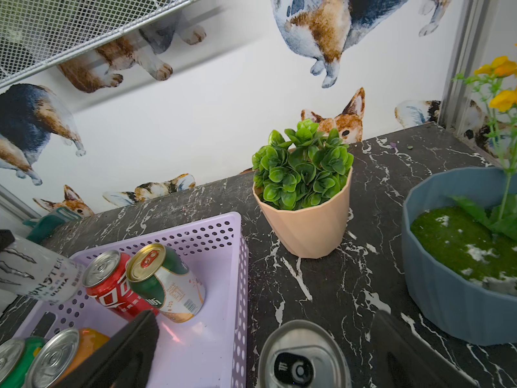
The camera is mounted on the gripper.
Prompt: If the green can at (160,278) should be pushed toward the orange can at (74,344), do the fingers go on its left or right side in the camera image?
Response: right

Prompt: Would sliding the green can at (160,278) leftward in the image start closing the horizontal gap to the orange can at (74,344)?
Response: yes

